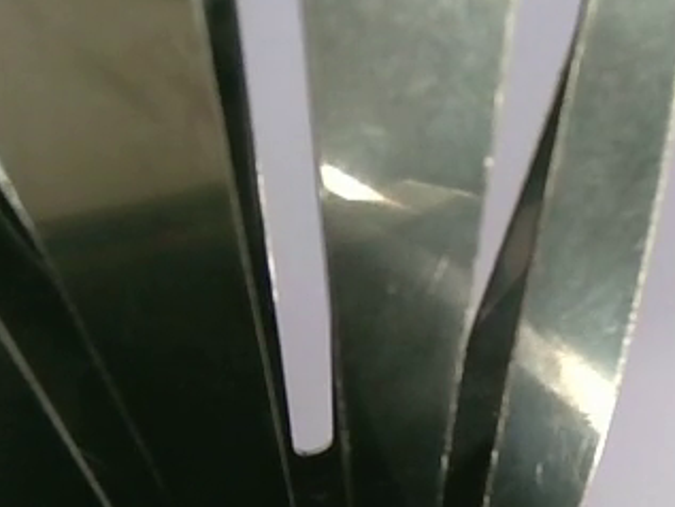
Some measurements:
How far back from the lens is the point at (64, 480)? Use cm. Leave out the unit.
Answer:
6.4
From where this photo was taken, how far away is the point at (582, 169)? Use cm. Leave out the unit.
Answer:
6.3
Is the point at (618, 103) less than 3 cm from the camera?
Answer:
No
Need depth of the point at (537, 344) from the camera. Use cm. Leave out the unit.
Answer:
6.6
Could you estimate how far the point at (43, 52) is from the camera? Use cm. Leave out the unit.
Answer:
5.5
